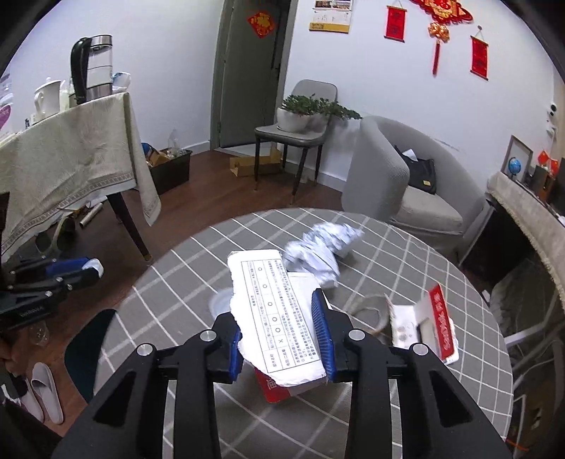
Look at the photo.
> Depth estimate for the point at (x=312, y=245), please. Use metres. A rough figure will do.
It's about 0.21 m away.
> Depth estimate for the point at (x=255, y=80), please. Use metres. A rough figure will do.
It's about 2.03 m away.
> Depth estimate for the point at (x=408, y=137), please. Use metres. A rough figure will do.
It's about 1.07 m away.
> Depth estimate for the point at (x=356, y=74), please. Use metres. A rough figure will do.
It's about 1.13 m away.
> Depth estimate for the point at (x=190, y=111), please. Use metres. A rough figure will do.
It's about 1.76 m away.
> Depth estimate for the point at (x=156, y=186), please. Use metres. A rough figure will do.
It's about 1.28 m away.
